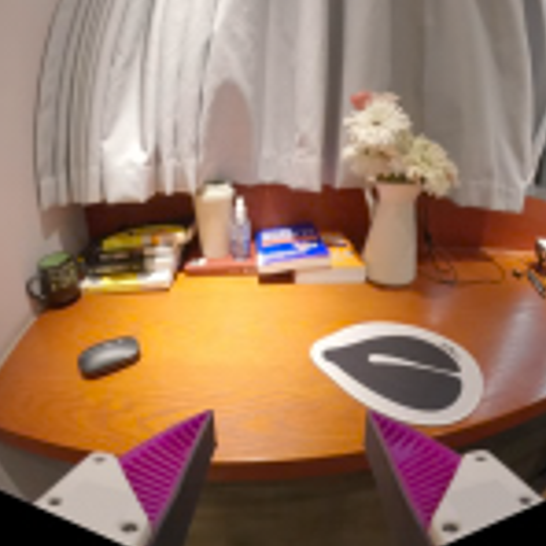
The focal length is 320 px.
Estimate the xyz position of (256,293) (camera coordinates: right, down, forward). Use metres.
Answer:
(-0.033, 0.039, 0.628)

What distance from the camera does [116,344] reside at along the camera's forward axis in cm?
44.4

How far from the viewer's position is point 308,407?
37.6 centimetres

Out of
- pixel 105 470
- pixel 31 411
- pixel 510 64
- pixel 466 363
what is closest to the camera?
pixel 105 470

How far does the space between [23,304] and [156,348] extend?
328 mm

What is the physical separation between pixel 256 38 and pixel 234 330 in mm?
599

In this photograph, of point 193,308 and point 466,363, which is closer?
point 466,363

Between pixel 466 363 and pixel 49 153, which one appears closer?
pixel 466 363

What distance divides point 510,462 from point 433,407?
1.273 metres

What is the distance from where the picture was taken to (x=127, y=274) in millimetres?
649

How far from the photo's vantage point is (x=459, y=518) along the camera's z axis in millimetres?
56

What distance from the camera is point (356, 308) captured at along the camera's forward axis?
0.582 m

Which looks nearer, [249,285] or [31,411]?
[31,411]

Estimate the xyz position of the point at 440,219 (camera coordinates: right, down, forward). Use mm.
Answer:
(483, -161, 837)

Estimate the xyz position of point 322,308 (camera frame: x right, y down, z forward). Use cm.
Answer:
(9.1, 6.3, 58.3)

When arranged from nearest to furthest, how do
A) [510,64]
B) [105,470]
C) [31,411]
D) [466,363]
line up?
1. [105,470]
2. [31,411]
3. [466,363]
4. [510,64]

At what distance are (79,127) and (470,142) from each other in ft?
2.779

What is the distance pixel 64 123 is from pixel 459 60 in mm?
892

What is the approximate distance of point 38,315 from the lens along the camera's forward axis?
55.1cm

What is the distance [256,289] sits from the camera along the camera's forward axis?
64.3cm

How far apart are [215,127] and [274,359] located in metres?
0.453

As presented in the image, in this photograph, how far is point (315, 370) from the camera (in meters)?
0.437

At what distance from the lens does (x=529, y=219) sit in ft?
2.755
